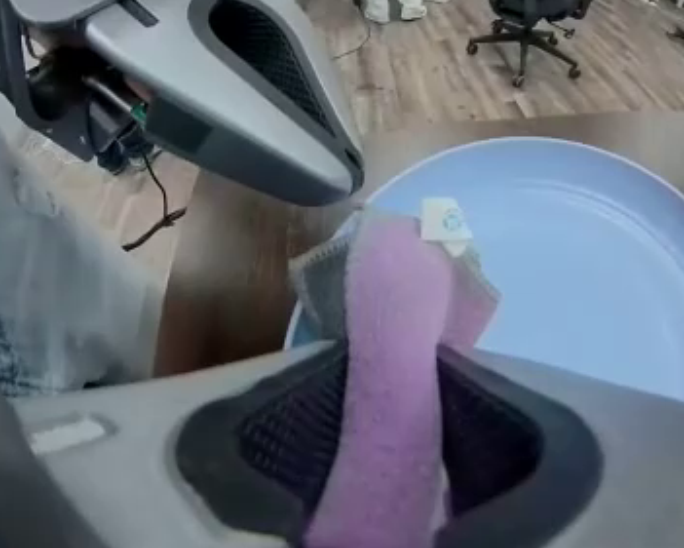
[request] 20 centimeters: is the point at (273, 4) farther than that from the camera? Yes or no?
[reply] no
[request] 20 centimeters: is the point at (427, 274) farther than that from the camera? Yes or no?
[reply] no
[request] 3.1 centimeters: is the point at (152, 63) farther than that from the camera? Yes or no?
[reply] yes
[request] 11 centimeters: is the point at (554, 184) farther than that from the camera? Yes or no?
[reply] yes
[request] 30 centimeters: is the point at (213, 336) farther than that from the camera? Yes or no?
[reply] no
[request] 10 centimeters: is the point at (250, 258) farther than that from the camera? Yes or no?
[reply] yes
